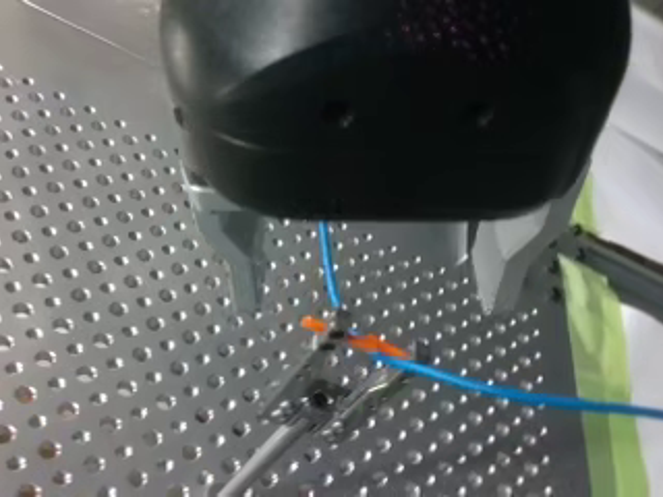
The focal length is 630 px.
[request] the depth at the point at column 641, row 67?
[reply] 91.5 centimeters
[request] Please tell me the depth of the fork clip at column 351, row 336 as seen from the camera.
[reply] 17.5 centimeters
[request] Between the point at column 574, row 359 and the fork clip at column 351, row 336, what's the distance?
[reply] 33.6 centimeters
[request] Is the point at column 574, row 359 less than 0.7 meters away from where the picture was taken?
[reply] yes
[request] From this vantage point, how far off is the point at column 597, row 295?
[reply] 51.1 centimeters
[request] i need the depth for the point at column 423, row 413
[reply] 37.2 centimeters
